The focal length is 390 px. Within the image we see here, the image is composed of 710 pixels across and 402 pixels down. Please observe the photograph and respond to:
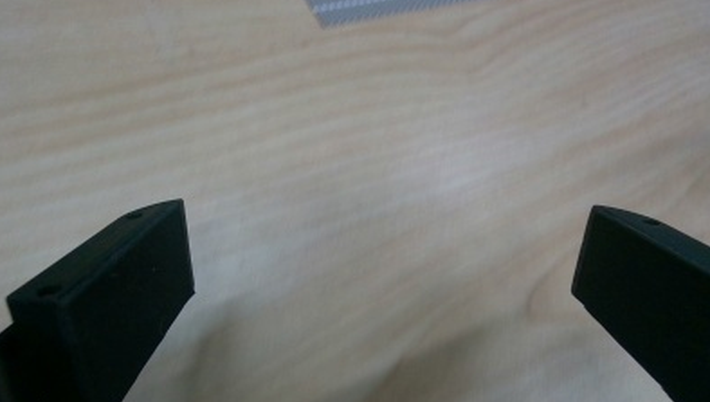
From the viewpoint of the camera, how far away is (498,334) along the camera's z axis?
4.58 inches

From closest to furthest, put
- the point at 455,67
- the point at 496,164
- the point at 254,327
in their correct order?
the point at 254,327
the point at 496,164
the point at 455,67

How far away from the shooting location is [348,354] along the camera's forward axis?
0.109 m

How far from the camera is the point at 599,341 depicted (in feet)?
0.390

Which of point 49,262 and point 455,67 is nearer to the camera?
point 49,262

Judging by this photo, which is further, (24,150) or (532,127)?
(532,127)

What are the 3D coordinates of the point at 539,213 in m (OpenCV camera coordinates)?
(0.065, 0.005, 0.140)

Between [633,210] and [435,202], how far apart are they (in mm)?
75

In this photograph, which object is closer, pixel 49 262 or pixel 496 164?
pixel 49 262

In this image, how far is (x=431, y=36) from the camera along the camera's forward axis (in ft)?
0.591

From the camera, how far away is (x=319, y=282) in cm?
11.8

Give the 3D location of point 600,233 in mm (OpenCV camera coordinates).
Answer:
(52, 7, 83)

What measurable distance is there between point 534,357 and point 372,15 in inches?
6.12

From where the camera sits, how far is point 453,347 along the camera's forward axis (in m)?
0.113

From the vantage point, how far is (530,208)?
0.140 metres

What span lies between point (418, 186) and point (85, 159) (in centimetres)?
11.3

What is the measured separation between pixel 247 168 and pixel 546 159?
0.369ft

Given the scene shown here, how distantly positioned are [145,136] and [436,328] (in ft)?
0.383

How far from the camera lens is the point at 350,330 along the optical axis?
0.112m

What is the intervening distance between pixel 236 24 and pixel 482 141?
0.115 m

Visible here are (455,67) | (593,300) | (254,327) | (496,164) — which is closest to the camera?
(593,300)

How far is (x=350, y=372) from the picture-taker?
0.106 metres

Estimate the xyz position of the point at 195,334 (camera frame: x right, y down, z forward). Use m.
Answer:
(-0.044, 0.037, 0.106)
